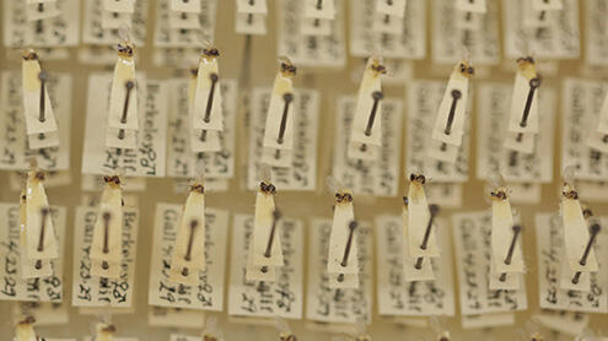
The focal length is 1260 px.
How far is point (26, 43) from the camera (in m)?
0.157
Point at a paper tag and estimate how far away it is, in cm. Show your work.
Location: (205, 277)
Edges: (179, 205), (188, 307)
Size in the image = sqrt((188 - 179)^2 + (307 - 205)^2) = 102 px
Physical size: about 1.3 cm
Distance = focal length * physical size / size in the image = 1260 * 1.3 / 102 = 16.1 cm
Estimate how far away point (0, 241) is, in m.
0.154
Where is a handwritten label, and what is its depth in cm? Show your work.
Location: (338, 297)
Edges: (331, 220), (342, 321)
Size in the image = sqrt((342 - 331)^2 + (321 - 220)^2) = 102 px
Physical size: about 1.3 cm
Distance = focal length * physical size / size in the image = 1260 * 1.3 / 102 = 16.1 cm
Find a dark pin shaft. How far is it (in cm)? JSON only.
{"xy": [42, 97], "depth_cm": 15.0}
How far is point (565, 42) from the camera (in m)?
0.161
